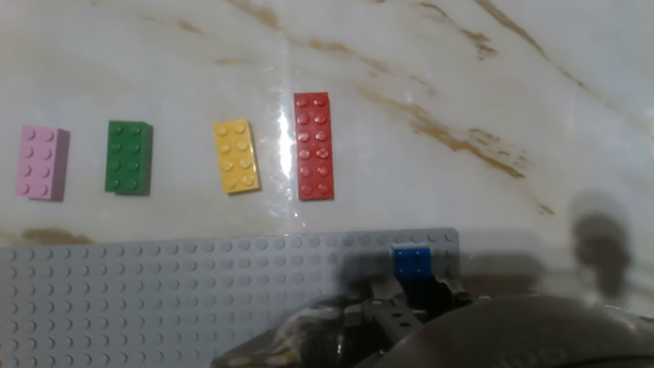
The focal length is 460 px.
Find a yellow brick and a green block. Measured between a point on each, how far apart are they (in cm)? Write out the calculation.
Yellow brick: at (237, 163), depth: about 20.9 cm
Green block: at (130, 133), depth: about 20.7 cm
Gap in the image plane: about 4.9 cm
Depth gap = 20.9 - 20.7 = 0.2 cm
Straight-line distance = sqrt(gap in the image plane^2 + depth gap^2) = sqrt(4.9^2 + 0.2^2) = 4.9 cm
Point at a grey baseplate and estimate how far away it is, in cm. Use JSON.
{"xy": [150, 303], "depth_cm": 20.9}
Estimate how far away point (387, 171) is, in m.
0.218
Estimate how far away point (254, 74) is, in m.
0.218
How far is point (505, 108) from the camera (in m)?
0.221
